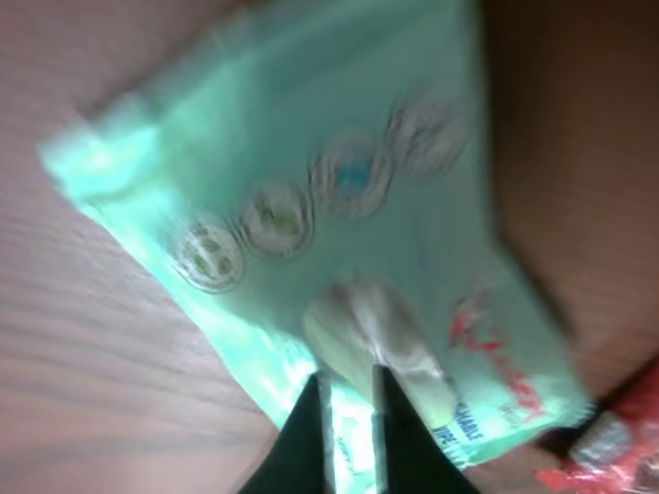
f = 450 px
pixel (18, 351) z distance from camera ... 12.2 cm
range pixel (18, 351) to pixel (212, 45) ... 9.7 cm
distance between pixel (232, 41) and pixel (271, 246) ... 4.5 cm
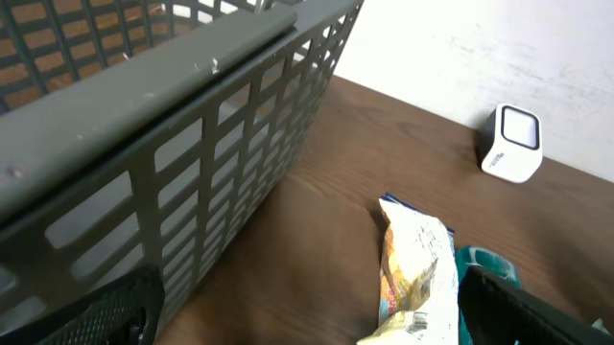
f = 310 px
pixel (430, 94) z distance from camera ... 63.7 cm
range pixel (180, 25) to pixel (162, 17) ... 2.2 cm
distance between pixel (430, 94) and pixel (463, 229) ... 31.1 cm
